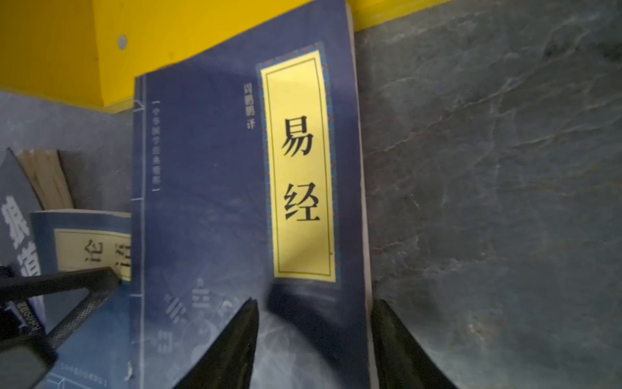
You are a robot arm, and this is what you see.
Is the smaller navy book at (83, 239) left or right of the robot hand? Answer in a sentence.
In this image, the smaller navy book at (83, 239) sits on the gripper's left.
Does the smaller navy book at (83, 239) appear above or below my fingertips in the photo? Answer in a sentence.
In the photo, the smaller navy book at (83, 239) is above the fingertips.
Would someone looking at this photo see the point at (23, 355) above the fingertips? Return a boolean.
False.
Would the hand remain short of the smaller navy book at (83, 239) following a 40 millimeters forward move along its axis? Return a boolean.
true
